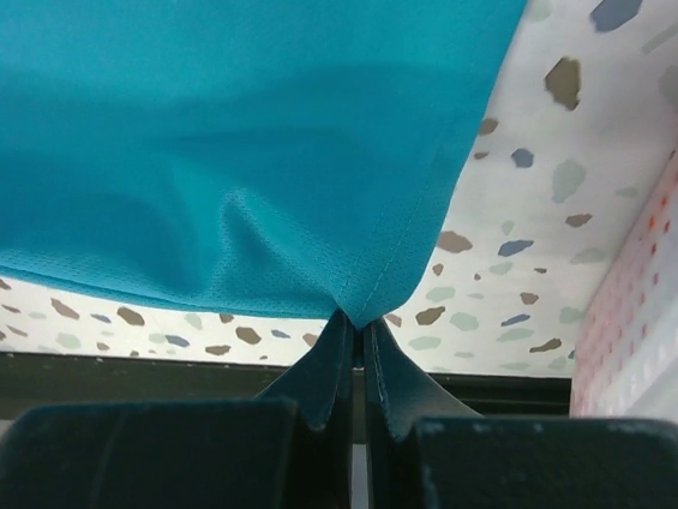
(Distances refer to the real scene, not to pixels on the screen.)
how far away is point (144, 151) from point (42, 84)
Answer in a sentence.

It's about 1.5 inches.

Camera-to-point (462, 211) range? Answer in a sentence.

The depth is 7.8 inches.

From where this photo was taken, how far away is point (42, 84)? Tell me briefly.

Close to 6.6 inches.

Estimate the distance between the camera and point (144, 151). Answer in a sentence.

That's 7.2 inches.

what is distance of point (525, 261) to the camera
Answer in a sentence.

It's about 8.5 inches away.

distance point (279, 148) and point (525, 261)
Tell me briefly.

Roughly 4.8 inches.

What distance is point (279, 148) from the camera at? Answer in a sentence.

Its depth is about 6.9 inches.

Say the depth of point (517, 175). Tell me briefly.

Somewhere near 7.1 inches.

